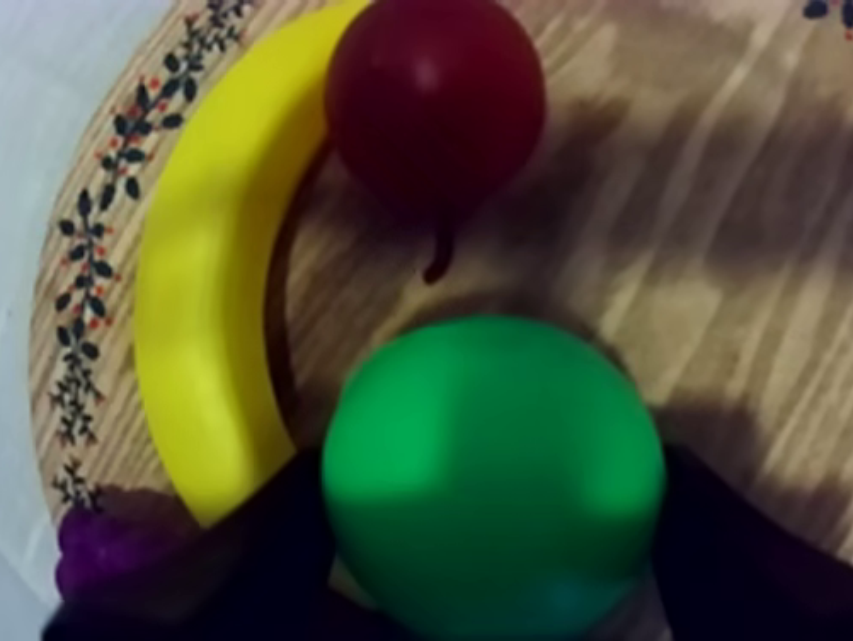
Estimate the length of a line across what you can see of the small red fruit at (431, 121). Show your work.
Physical span ≈ 4.6 cm
Opposite edges: (354, 176), (535, 48)
Apparent span = √((535 - 354)² + (176 - 48)²) = 222 px
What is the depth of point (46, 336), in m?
0.165
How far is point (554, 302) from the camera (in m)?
0.155
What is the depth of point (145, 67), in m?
0.162
